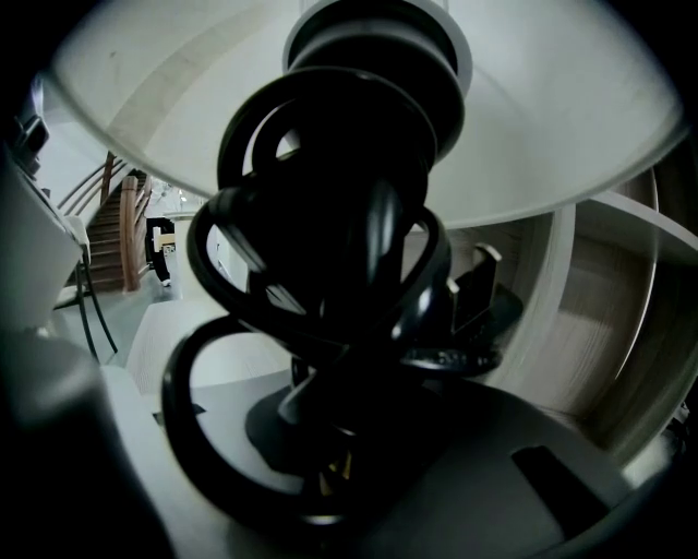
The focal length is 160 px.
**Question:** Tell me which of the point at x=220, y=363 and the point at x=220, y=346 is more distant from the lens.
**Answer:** The point at x=220, y=346.

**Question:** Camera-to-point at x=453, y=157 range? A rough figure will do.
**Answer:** About 0.19 meters.

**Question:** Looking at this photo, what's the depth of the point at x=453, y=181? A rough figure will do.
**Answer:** About 0.20 meters.

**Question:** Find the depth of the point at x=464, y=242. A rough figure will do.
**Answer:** About 0.21 meters.

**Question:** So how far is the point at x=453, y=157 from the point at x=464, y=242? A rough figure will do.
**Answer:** About 0.13 meters.

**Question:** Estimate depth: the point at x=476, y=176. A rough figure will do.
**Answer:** About 0.17 meters.

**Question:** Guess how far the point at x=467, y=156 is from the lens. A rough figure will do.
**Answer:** About 0.18 meters.

